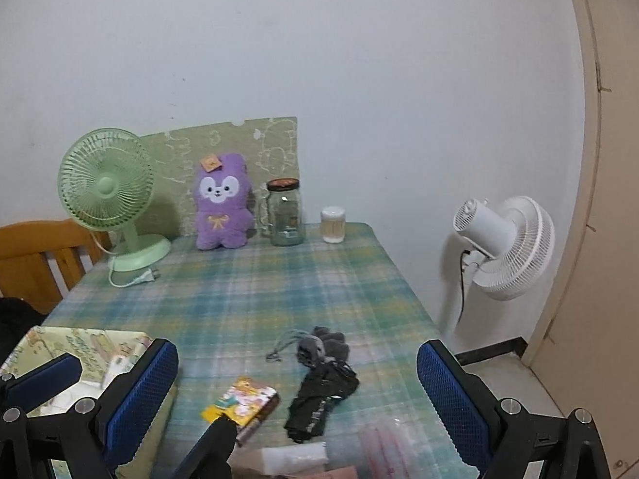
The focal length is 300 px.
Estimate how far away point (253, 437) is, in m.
0.270
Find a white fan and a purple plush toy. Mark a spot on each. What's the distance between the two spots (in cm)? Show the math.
White fan: at (513, 238), depth ≈ 60.2 cm
Purple plush toy: at (225, 220), depth ≈ 64.6 cm
Offset in the image plane ≈ 69.8 cm
Depth offset = 64.6 - 60.2 = 4.4 cm
Total distance = sqrt(offset in the image plane^2 + depth offset^2) = sqrt(69.8^2 + 4.4^2) = 69.9 cm
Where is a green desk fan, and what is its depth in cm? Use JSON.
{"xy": [106, 172], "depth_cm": 47.6}
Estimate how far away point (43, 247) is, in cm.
70.2
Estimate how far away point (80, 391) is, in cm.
27.8
